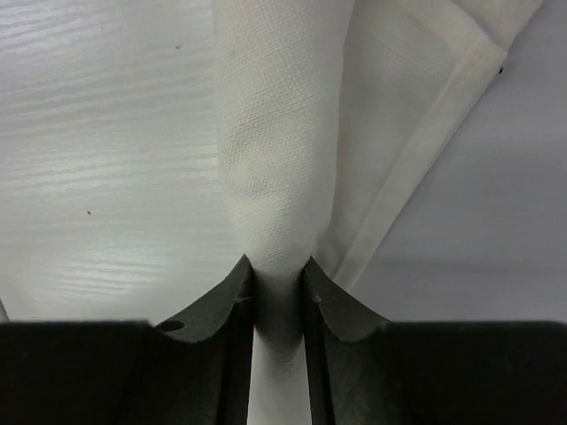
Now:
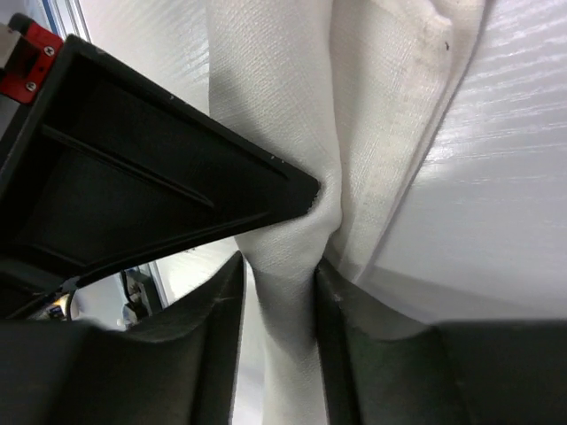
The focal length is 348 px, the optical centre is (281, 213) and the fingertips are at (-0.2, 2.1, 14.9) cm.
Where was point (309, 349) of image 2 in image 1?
[294, 350]
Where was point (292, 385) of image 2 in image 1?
[277, 386]
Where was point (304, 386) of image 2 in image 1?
[287, 387]
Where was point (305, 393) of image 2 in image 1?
[288, 395]
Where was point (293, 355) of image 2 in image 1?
[280, 356]
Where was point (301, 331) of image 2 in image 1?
[288, 332]
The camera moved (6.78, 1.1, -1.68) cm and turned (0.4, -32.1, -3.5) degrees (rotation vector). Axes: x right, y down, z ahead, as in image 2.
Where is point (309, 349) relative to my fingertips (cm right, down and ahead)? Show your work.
Same point in image 1: (294, 350)
Lens distortion: small
With the camera's turn undone = (294, 350) rotated by (-0.4, 32.1, 3.5) degrees = (507, 388)
Parallax in x = 507 - 309 = 198 px
Pixels from centre = 507 - 281 = 226 px
Depth = (focal length × move right - pixels from centre × move ahead) / parallax = (348 × 6.78 - 226 × (-1.68)) / 198 = (2359.44 - (-379.68)) / 198 = 2739.12 / 198 = 13.8 cm
Right of the camera = (x - centre x) × depth / focal length = (309 - 281) × 13.8 / 348 = 1.1 cm
Down from the camera = (y - centre y) × depth / focal length = (349 - 213) × 13.8 / 348 = 5.4 cm
Offset = (right, down, depth) - fingertips = (1.1, 5.4, 13.8) - (-0.2, 2.1, 14.9) = (1.3, 3.3, -1.1) cm
Would closing now pinch that exact spot? maybe
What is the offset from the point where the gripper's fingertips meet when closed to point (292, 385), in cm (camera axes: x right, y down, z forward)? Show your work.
Same point in image 1: (277, 386)
Lens distortion: small
With the camera's turn undone = (277, 386) rotated by (-0.4, 32.1, 3.5) degrees = (480, 423)
Parallax in x = 480 - 292 = 188 px
Pixels from centre = 480 - 281 = 199 px
Depth = (focal length × move right - pixels from centre × move ahead) / parallax = (348 × 6.78 - 199 × (-1.68)) / 188 = (2359.44 - (-334.32)) / 188 = 2693.76 / 188 = 14.3 cm
Right of the camera = (x - centre x) × depth / focal length = (292 - 281) × 14.3 / 348 = 0.5 cm
Down from the camera = (y - centre y) × depth / focal length = (385 - 213) × 14.3 / 348 = 7.1 cm
Offset = (right, down, depth) - fingertips = (0.5, 7.1, 14.3) - (-0.2, 2.1, 14.9) = (0.7, 5.0, -0.6) cm
Would closing now pinch that exact spot? no
